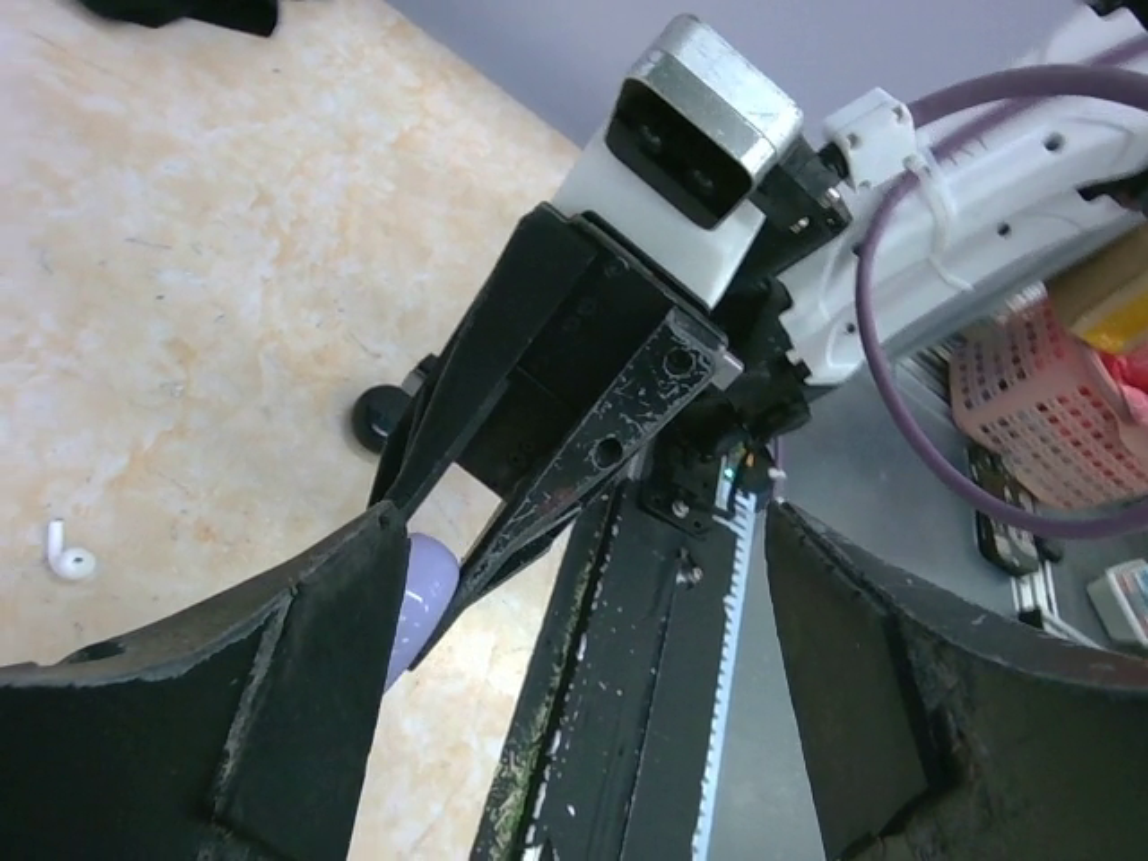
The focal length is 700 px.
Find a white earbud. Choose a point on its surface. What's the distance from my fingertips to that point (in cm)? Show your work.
Where the fingertips would meet: at (587, 522), depth ≈ 14.9 cm
White earbud: at (69, 564), depth ≈ 33.2 cm
Ahead = object depth - fingertip depth = 33.2 - 14.9 = 18.3 cm
Right of the fingertips ≈ -24.7 cm
Down from the fingertips ≈ 4.4 cm
Distance = √(ahead² + right² + down²) = √(18.3² + (-24.7)² + 4.4²) = 31.1 cm
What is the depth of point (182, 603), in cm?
35.9
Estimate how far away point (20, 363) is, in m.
0.366
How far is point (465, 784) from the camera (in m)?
0.396
